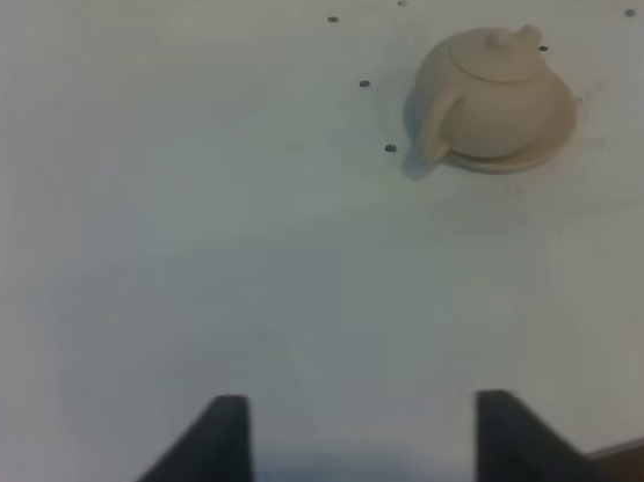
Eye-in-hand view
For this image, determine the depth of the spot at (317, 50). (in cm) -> 52.1 cm.
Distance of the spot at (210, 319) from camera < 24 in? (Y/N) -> Y
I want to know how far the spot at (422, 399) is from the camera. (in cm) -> It's 37.6 cm away.
